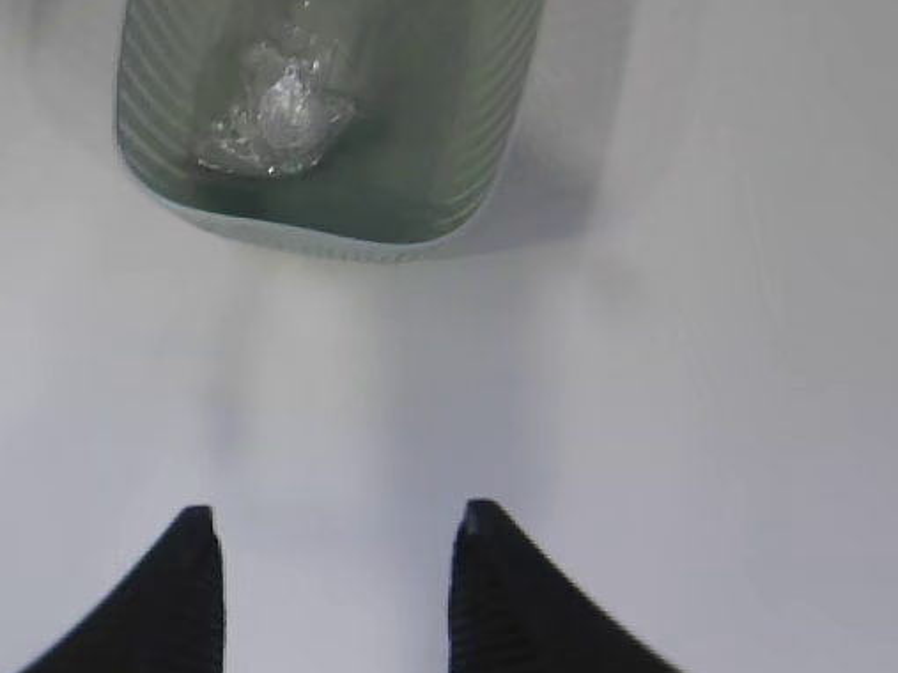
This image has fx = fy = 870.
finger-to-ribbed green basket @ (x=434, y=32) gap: 0.350 m.
